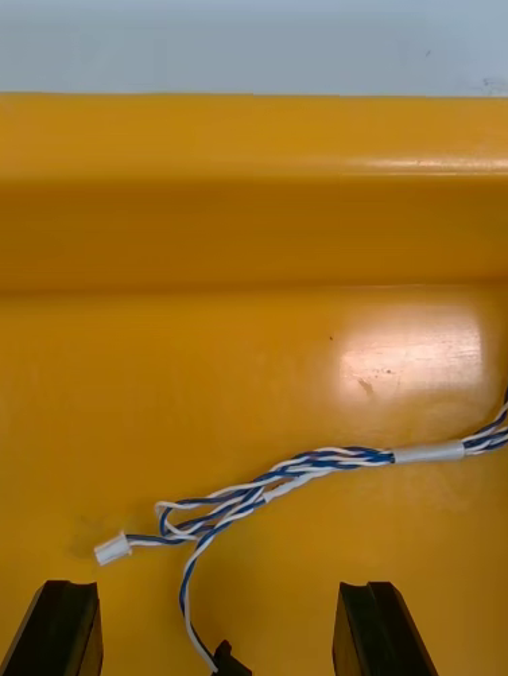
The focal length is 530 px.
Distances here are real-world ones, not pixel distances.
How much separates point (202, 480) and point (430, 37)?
0.155m

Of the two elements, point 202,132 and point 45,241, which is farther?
point 45,241

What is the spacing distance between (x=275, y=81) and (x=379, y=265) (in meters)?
0.069

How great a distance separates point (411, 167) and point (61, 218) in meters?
0.063

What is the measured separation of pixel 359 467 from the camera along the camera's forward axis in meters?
0.151

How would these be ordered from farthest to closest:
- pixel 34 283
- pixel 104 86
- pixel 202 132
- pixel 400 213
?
1. pixel 104 86
2. pixel 34 283
3. pixel 400 213
4. pixel 202 132

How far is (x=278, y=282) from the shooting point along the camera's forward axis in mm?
148

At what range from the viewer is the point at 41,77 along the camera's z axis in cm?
15.2

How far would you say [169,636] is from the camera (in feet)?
0.450

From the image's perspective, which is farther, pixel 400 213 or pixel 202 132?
pixel 400 213

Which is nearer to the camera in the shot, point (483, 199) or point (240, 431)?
point (483, 199)

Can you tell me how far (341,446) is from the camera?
0.150 metres

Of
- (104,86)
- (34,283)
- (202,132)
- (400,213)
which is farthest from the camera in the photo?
(104,86)

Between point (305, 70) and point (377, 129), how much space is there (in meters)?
0.088

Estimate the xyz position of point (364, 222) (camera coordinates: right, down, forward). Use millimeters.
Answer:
(23, -24, 111)

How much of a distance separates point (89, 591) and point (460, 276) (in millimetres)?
126

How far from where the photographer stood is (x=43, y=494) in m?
0.137

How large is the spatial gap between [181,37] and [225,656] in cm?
17.6

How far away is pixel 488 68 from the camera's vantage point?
0.175 metres

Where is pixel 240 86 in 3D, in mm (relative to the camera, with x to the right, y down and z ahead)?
(-4, -76, 161)

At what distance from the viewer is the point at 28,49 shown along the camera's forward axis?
15.3 centimetres

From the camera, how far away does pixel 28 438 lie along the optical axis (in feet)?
0.452

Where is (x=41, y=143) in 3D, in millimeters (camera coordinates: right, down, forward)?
(-34, -31, 82)
